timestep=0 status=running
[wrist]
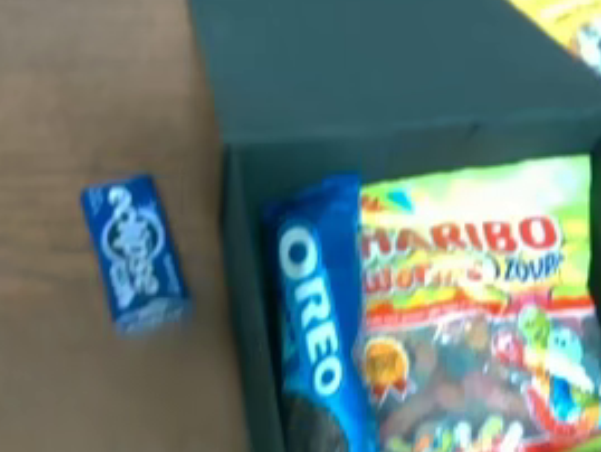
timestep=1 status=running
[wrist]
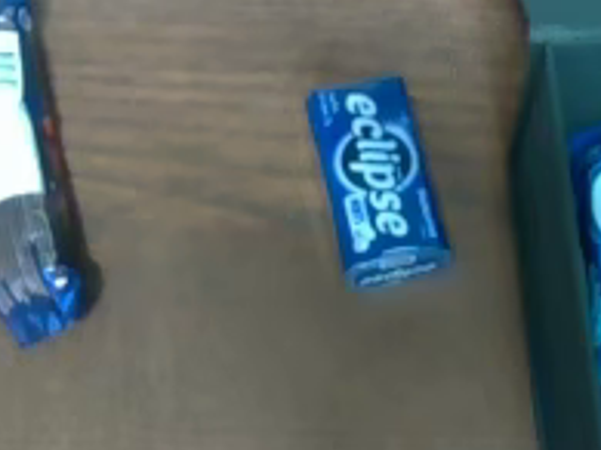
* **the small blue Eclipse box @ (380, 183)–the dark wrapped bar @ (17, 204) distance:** 12.9 centimeters
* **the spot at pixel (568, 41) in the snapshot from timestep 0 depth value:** 45.5 centimeters
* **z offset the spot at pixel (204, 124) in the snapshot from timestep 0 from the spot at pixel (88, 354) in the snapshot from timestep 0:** 7.2 centimeters
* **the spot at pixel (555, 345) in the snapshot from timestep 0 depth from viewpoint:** 37.3 centimeters
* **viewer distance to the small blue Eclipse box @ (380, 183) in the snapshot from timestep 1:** 36.9 centimeters
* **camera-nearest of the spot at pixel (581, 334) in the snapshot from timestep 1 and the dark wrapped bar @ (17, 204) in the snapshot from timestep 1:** the spot at pixel (581, 334) in the snapshot from timestep 1
